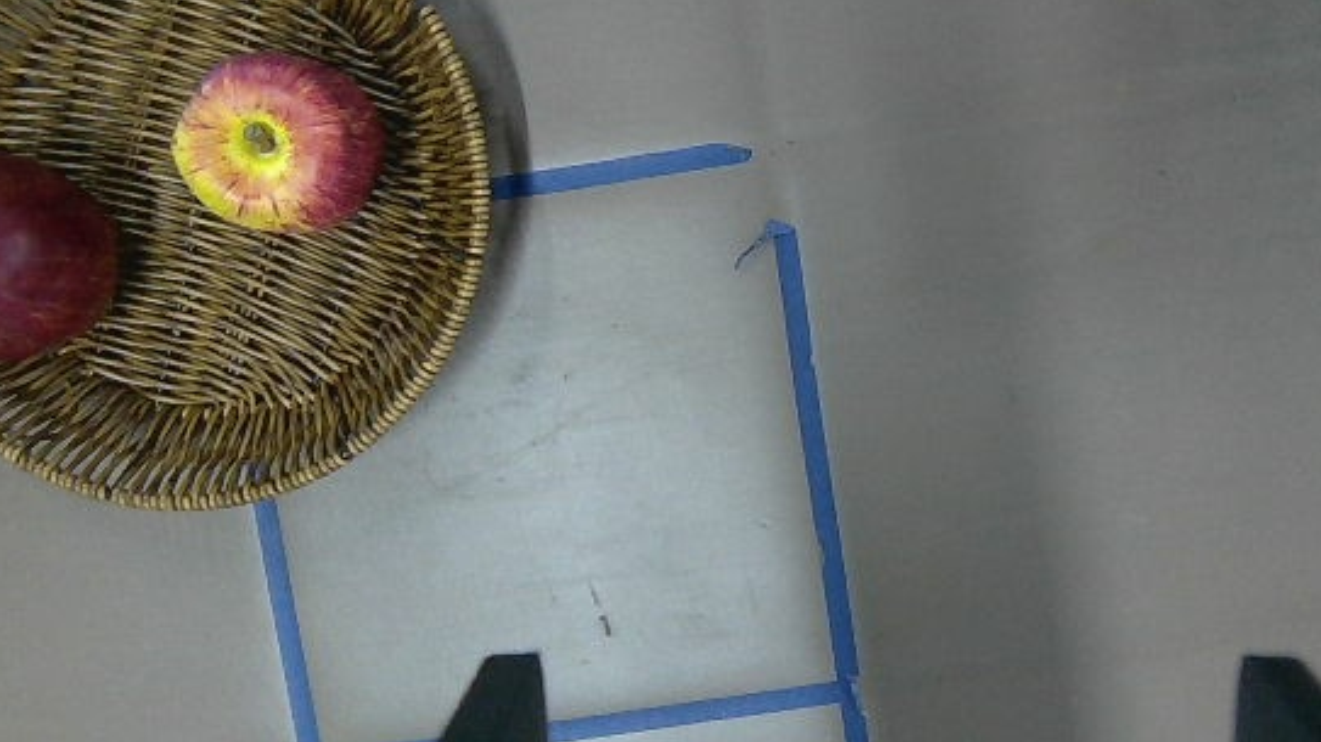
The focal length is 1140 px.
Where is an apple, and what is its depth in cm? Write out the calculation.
Location: (276, 144)
Opposite edges: (251, 228), (307, 59)
Size in the image = √((307 − 251)² + (228 − 59)²) = 178 px
Physical size ≈ 6.5 cm
Distance from the camera = focal length × physical size ÷ size in the image = 1140 × 6.5 ÷ 178 = 41.6 cm
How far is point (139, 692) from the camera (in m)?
0.49
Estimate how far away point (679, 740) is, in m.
0.50
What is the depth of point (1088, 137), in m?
0.47
